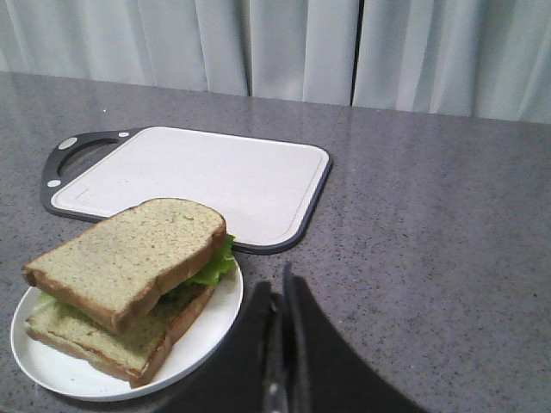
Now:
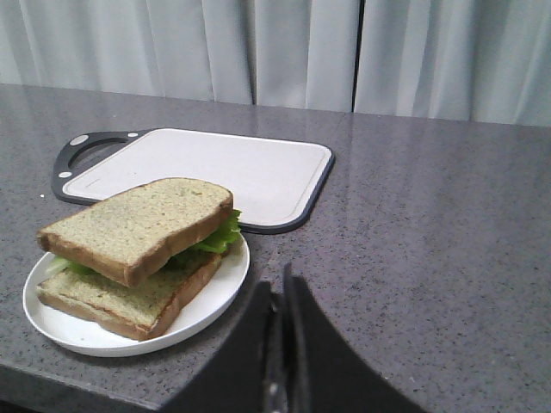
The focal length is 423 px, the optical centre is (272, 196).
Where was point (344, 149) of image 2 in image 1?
[342, 151]
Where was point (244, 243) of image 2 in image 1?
[237, 269]
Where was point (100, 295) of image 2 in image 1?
[89, 333]
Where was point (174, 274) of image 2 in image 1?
[165, 307]
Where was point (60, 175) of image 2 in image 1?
[49, 183]
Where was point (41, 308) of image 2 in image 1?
[30, 344]
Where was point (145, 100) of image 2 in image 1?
[136, 90]
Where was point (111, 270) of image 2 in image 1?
[98, 316]
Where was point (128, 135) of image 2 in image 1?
[119, 135]
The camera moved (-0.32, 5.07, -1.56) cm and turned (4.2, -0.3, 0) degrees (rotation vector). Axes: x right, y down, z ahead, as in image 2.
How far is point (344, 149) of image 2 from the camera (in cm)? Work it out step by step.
Match in image 1: (342, 151)
Lens distortion: small
With the camera's turn undone = (342, 151) rotated by (-4.2, 0.3, 0) degrees = (344, 182)
Parallax in y = 182 - 149 = 33 px
Pixels from centre = 182 - 196 = -14 px
Depth = (focal length * move down - pixels from centre * move ahead) / parallax = (423 * 5.07 - (-14) * (-1.56)) / 33 = (2144.61 - 21.84) / 33 = 2122.77 / 33 = 64.3 cm
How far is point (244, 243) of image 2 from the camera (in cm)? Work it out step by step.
Match in image 1: (237, 269)
Lens distortion: small
With the camera's turn undone = (237, 269) rotated by (-4.2, 0.3, 0) degrees = (239, 301)
Parallax in y = 301 - 243 = 58 px
Pixels from centre = 301 - 196 = 105 px
Depth = (focal length * move down - pixels from centre * move ahead) / parallax = (423 * 5.07 - 105 * (-1.56)) / 58 = (2144.61 - (-163.8)) / 58 = 2308.41 / 58 = 39.8 cm
